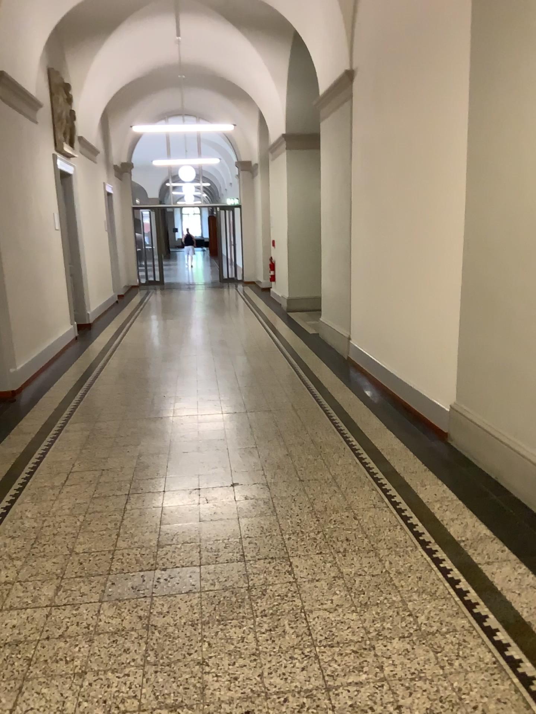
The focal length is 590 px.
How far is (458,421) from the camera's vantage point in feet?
13.0

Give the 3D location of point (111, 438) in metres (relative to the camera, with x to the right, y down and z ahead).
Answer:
(-1.14, 0.60, 4.29)

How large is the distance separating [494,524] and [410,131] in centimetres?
303

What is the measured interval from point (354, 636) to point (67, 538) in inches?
59.3

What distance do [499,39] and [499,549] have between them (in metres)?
2.64

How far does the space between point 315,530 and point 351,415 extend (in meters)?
1.88

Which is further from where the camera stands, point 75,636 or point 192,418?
point 192,418

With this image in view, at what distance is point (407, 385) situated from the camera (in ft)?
16.1

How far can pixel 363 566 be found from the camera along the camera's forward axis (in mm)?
2607

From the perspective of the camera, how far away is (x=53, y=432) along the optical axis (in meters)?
4.43

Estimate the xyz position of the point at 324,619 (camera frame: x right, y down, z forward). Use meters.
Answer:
(0.21, 1.01, 2.26)

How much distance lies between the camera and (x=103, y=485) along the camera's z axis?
11.5ft

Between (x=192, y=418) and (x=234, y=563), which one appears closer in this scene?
(x=234, y=563)

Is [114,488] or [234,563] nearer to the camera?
[234,563]

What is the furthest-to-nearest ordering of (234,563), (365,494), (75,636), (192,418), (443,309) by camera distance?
1. (192,418)
2. (443,309)
3. (365,494)
4. (234,563)
5. (75,636)

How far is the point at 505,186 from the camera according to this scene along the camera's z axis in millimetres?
3225

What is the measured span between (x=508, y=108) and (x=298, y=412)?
264 cm

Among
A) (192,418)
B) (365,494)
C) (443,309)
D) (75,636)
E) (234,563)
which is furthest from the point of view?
(192,418)

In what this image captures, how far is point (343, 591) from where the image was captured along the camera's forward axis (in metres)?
2.43

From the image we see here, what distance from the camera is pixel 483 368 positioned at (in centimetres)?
367

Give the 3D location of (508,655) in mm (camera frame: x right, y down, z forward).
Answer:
(825, 1038, 2045)

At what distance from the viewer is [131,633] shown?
87.2 inches

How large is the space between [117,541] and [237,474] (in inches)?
37.3
